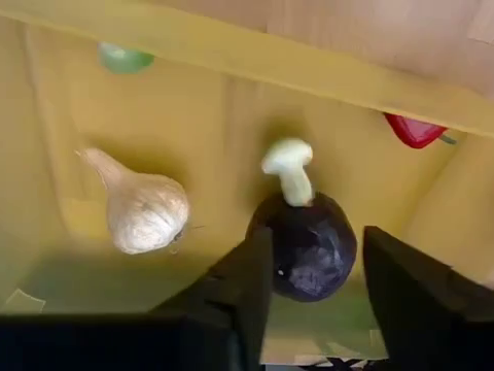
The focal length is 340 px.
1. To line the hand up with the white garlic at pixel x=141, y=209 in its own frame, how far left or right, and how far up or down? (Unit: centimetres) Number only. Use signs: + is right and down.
(-9, 2)
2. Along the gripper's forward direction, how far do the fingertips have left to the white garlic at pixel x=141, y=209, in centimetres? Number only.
7
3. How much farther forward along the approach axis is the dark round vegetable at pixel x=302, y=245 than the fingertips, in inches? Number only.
3
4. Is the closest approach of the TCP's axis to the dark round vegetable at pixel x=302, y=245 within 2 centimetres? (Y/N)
N
